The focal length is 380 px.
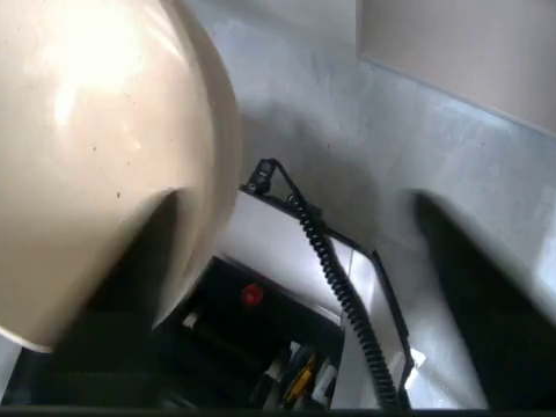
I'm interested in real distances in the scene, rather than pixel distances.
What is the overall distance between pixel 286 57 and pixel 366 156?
0.234m

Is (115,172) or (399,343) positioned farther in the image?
(399,343)

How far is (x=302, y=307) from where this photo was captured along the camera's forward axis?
0.492 metres

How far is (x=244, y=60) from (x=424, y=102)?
333 millimetres

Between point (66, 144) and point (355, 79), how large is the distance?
1.959 ft

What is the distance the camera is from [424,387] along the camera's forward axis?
687 mm

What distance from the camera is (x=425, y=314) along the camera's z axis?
0.674 meters

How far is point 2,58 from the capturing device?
0.454 feet

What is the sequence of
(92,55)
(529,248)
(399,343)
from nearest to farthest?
(92,55) < (399,343) < (529,248)

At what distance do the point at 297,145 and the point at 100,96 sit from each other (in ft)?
1.866

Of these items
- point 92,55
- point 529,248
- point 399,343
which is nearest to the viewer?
point 92,55

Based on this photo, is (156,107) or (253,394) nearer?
(156,107)

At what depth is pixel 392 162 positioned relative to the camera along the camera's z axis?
67.1 cm

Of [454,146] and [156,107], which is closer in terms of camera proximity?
[156,107]

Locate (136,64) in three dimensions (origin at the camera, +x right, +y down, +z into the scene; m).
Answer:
(-0.054, -0.055, 0.142)

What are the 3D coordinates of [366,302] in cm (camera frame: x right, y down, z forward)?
(10.8, 11.5, 46.4)

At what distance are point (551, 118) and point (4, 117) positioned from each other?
590 millimetres

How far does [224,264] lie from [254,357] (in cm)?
14.8

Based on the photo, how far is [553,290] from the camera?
2.061ft

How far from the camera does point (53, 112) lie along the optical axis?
0.152m

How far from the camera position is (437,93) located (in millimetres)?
645

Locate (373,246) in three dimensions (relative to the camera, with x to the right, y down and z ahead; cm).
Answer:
(17.1, 6.8, 68.7)

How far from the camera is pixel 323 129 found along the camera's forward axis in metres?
0.692
